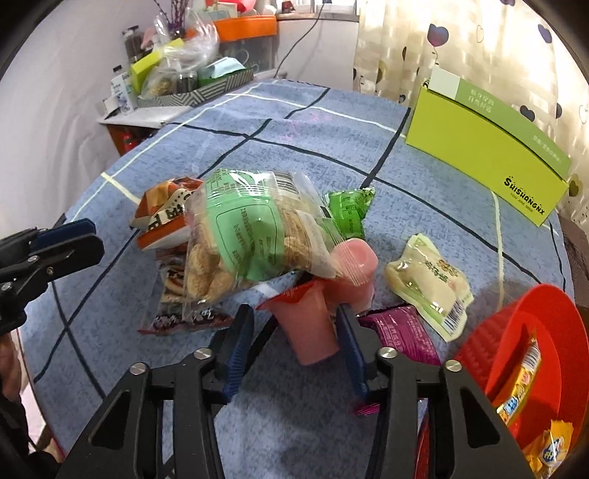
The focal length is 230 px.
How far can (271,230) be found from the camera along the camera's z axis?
98 millimetres

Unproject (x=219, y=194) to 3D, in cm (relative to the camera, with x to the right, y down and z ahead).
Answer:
(-3.5, -2.6, 9.9)

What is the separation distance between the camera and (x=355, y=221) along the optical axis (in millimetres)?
146

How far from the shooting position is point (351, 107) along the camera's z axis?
336 millimetres

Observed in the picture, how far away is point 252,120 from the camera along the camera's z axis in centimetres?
30.1

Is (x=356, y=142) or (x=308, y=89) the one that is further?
(x=308, y=89)

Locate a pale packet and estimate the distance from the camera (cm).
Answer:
[427,284], 13.5 cm

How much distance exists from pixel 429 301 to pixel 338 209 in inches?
3.53

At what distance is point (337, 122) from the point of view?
0.30 meters

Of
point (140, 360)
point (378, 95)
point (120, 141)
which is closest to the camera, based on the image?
point (140, 360)

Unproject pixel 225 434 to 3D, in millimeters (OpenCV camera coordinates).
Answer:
(-42, 114, 101)

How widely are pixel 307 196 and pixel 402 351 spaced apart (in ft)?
0.33

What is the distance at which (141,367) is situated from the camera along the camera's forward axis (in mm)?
62

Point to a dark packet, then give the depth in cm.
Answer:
(177, 313), 11.5 cm

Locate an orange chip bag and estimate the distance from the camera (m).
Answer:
(162, 217), 0.136 m

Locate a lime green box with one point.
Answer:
(486, 147)

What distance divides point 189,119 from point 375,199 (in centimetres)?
35.4

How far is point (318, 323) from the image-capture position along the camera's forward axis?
0.373ft

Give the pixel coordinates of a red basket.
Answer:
[523,339]

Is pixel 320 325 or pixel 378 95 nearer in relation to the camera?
pixel 320 325

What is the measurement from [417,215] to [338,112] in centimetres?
23.7

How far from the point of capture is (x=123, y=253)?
0.17 m

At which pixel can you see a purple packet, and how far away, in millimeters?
(401, 332), 108 millimeters
